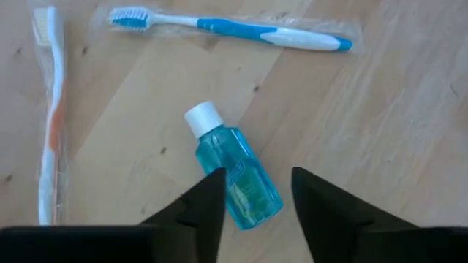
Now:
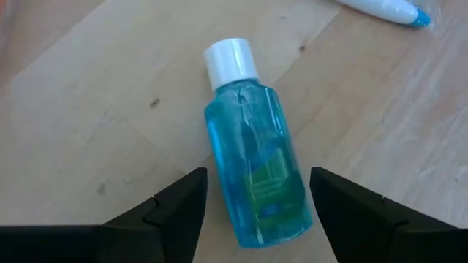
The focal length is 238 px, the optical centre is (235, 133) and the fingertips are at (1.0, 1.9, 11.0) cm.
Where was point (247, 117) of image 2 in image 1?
[223, 151]
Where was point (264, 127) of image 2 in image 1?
[235, 155]
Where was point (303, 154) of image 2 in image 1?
[268, 164]
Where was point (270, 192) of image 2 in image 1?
[248, 194]
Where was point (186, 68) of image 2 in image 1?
[178, 123]
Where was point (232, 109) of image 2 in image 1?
[212, 149]
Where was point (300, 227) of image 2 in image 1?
[274, 209]
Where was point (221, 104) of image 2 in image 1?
[204, 147]
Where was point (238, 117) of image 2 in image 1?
[217, 154]
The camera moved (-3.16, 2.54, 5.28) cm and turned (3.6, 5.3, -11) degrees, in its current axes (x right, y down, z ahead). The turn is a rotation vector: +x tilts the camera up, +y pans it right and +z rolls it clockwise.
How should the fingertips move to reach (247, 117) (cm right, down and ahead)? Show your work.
In image 1: (223, 151)
Lens distortion: small
Without the rotation = (223, 151) rotated by (-3.6, -5.3, 11) degrees = (196, 161)
Disparity in x = 196 - 247 = -51 px
Pixels from centre = 196 - 235 = -39 px
Depth = (focal length * move right - pixels from centre * move ahead) / disparity = (238 * (-3.16) - (-39) * 5.28) / (-51) = (-752.08 - (-205.92)) / (-51) = -546.16 / (-51) = 10.7 cm
Right of the camera = (x - centre x) * depth / focal length = (247 - 235) * 10.7 / 238 = 0.5 cm
Down from the camera = (y - centre y) * depth / focal length = (117 - 133) * 10.7 / 238 = -0.7 cm
From the fingertips = (right, down, depth) - fingertips = (0.5, -0.7, 10.7) - (1.0, 1.9, 11.0) = (-0.5, -2.6, -0.3) cm
Between the fingers? no
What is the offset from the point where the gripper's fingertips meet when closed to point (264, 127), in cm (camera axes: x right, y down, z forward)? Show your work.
In image 1: (235, 155)
Lens distortion: small
Without the rotation = (235, 155) rotated by (-3.6, -5.3, 11) degrees = (207, 168)
Disparity in x = 207 - 264 = -57 px
Pixels from centre = 207 - 235 = -28 px
Depth = (focal length * move right - pixels from centre * move ahead) / disparity = (238 * (-3.16) - (-28) * 5.28) / (-57) = (-752.08 - (-147.84)) / (-57) = -604.24 / (-57) = 10.6 cm
Right of the camera = (x - centre x) * depth / focal length = (264 - 235) * 10.6 / 238 = 1.3 cm
Down from the camera = (y - centre y) * depth / focal length = (127 - 133) * 10.6 / 238 = -0.3 cm
From the fingertips = (right, down, depth) - fingertips = (1.3, -0.3, 10.6) - (1.0, 1.9, 11.0) = (0.3, -2.2, -0.4) cm
Between the fingers? no
